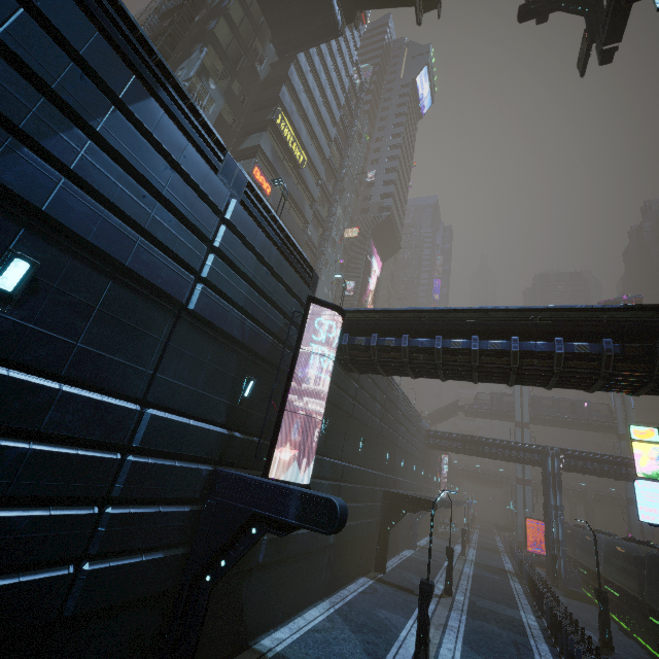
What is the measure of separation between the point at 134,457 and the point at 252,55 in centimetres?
3525

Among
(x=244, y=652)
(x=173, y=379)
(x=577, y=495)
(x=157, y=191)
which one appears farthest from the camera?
(x=577, y=495)

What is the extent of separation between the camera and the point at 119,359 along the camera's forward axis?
6.61 metres

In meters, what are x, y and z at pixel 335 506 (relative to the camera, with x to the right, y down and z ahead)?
(0.12, 3.82, 7.14)

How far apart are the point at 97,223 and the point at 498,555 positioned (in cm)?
5102

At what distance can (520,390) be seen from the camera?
58844 millimetres

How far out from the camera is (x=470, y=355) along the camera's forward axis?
1280 centimetres

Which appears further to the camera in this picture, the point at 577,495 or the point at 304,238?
the point at 577,495

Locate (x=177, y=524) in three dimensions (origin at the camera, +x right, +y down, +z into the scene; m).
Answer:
(-3.53, 4.54, 7.66)

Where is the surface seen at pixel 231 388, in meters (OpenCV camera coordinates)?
(-2.84, 1.71, 9.52)

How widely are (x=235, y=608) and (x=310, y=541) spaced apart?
14.1 ft

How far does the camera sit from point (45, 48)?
5.26 metres

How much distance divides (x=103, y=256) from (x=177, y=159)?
9.73 ft

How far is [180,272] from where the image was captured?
764 centimetres

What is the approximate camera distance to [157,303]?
7340 mm

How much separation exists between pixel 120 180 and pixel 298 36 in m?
30.3

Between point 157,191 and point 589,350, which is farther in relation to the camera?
point 589,350

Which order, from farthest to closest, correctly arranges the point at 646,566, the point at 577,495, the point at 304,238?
the point at 577,495 → the point at 304,238 → the point at 646,566

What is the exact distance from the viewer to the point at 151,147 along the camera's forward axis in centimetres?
694

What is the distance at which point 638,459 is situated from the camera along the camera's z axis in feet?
37.7

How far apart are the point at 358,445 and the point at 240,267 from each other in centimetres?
1370

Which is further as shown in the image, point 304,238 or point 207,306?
point 304,238

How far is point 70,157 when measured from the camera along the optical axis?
5.59 meters
